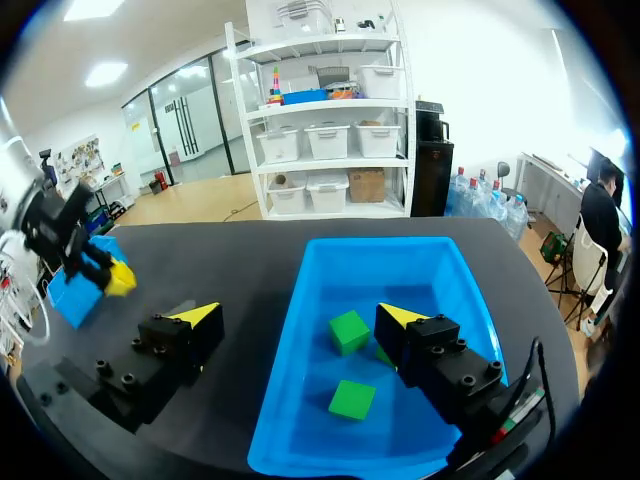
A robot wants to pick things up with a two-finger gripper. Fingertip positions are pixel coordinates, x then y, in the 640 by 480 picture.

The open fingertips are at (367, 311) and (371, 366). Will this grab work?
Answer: No

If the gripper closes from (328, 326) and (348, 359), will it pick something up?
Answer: No

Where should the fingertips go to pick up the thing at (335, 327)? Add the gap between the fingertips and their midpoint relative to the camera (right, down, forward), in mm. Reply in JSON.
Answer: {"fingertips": [[342, 367], [343, 310]], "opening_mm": 68, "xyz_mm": [36, 105, 194]}

